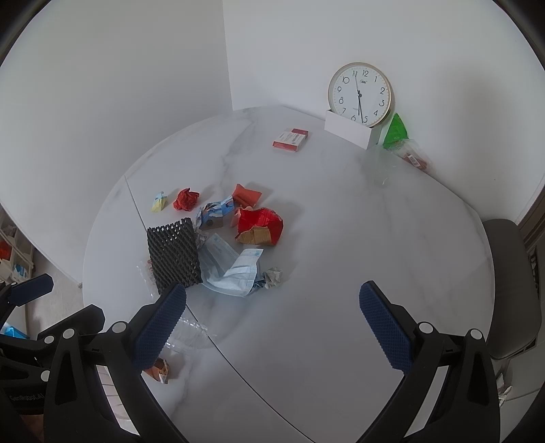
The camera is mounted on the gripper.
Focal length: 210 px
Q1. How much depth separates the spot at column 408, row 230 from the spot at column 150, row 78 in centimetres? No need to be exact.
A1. 35

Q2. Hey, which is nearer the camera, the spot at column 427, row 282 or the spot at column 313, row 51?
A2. spot at column 427, row 282

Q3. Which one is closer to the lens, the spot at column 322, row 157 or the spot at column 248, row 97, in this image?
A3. spot at column 322, row 157

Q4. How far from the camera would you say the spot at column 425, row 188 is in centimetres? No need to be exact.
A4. 51

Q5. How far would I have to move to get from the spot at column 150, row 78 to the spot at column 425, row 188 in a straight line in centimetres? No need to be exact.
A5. 131

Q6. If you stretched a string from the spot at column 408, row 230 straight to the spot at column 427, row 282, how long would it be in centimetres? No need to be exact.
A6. 13

